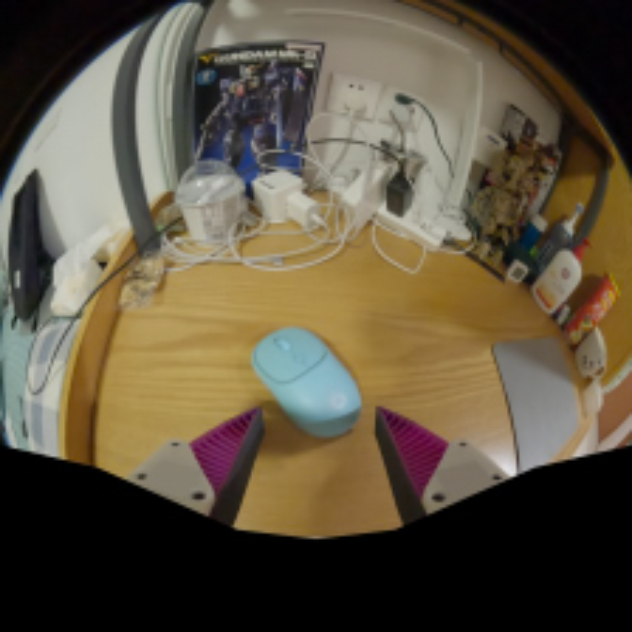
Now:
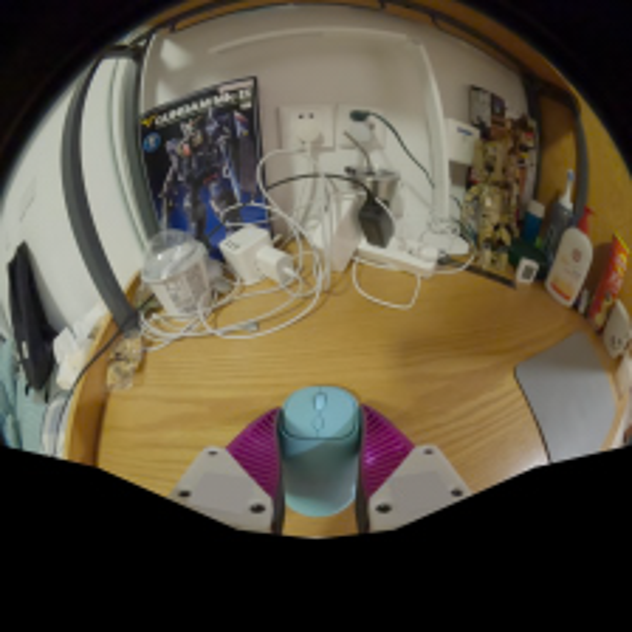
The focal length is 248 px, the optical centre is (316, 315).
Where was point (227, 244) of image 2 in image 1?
[261, 182]
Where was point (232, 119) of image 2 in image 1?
[292, 74]
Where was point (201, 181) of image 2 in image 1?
[247, 122]
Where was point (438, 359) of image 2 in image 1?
[433, 320]
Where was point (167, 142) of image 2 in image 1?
[222, 80]
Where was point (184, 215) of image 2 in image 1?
[222, 149]
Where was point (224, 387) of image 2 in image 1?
[249, 311]
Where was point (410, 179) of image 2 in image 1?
[433, 164]
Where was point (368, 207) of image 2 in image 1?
[396, 180]
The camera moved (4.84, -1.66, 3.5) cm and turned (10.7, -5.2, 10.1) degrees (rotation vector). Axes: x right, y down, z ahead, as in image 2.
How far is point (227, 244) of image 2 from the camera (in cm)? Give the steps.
In image 1: (261, 182)
Lens distortion: too large to triangulate
Estimated depth ~ 32.9 cm
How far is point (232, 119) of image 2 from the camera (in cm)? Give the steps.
In image 1: (292, 74)
Lens distortion: too large to triangulate
Estimated depth ~ 23.9 cm
